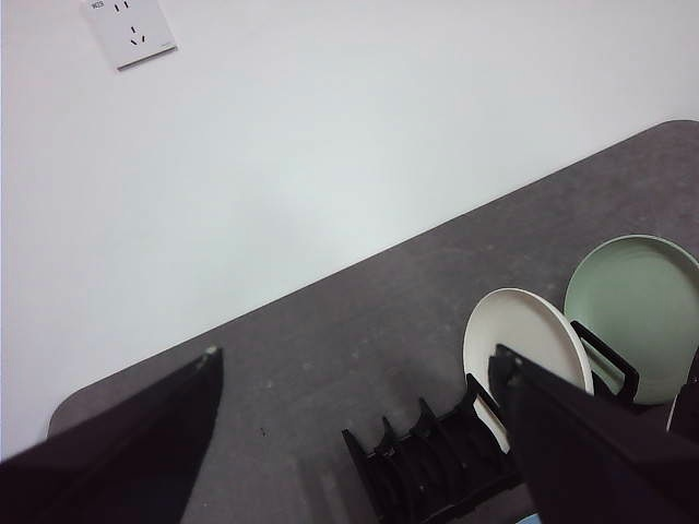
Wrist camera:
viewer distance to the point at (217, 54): 723 mm
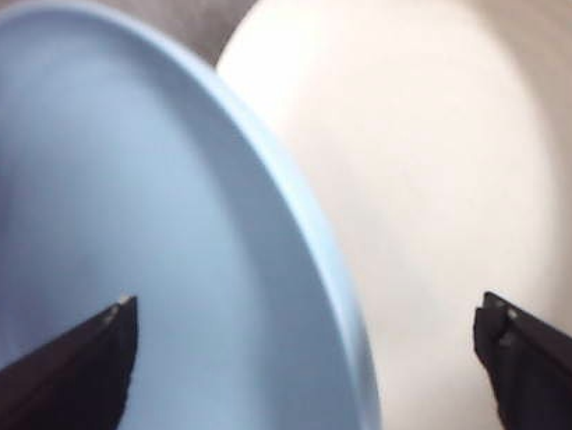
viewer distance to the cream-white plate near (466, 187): 238 mm
